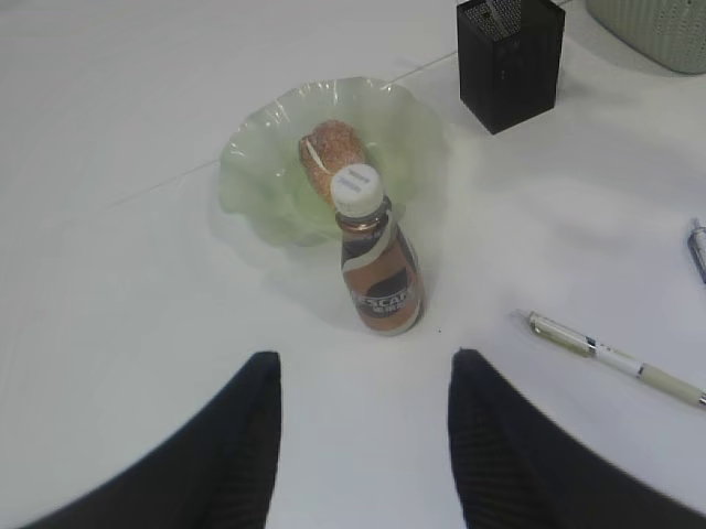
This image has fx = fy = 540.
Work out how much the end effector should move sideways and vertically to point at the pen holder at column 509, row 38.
You'd go 128 mm right and 72 mm up.
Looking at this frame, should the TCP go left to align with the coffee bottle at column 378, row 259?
no
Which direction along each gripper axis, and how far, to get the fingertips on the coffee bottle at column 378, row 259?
Shift 13 mm right, 67 mm down and 238 mm forward.
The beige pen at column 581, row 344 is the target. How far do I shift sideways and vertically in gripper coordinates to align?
Aligning the claw with the beige pen at column 581, row 344 in the end effector's frame takes 164 mm right and 139 mm down.
